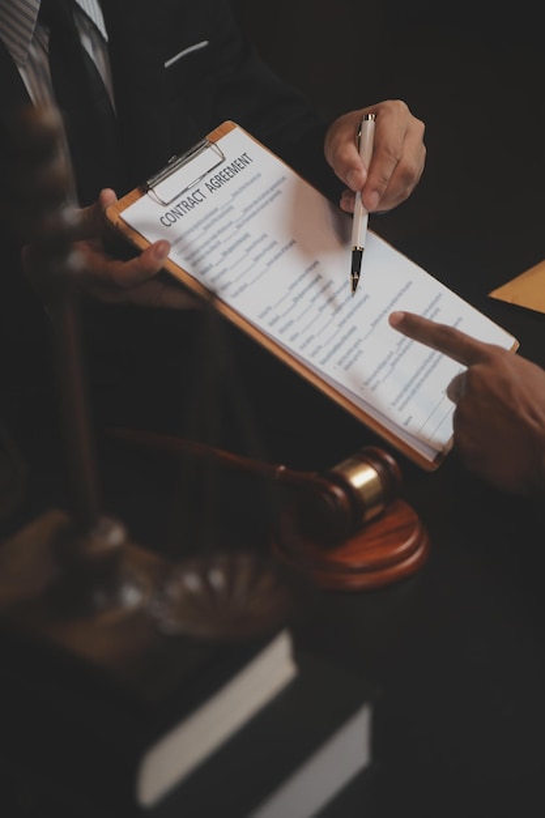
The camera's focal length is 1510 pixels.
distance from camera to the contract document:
1097 millimetres.
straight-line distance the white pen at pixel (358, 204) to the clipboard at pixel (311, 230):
49 millimetres.
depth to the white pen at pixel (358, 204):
1162 millimetres.
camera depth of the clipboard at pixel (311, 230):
1139 millimetres.
